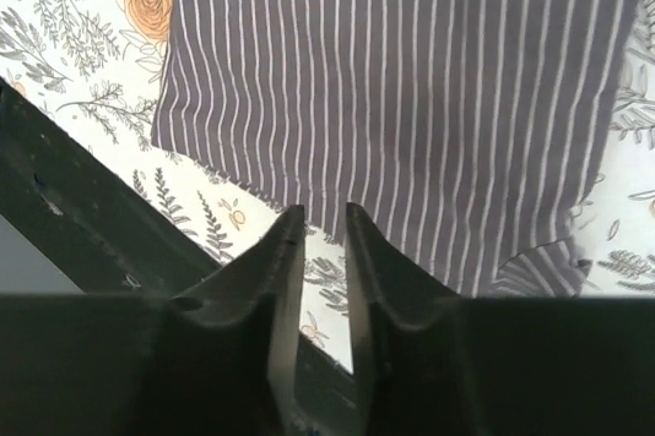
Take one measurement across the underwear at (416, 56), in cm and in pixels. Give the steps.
Real size ~ 19.0 cm
Endpoints: (172, 28), (620, 80)
Apparent size = sqrt((620 - 172)**2 + (80 - 28)**2) = 451 px
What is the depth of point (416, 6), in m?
0.18
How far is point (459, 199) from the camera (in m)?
0.20
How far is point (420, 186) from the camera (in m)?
0.20
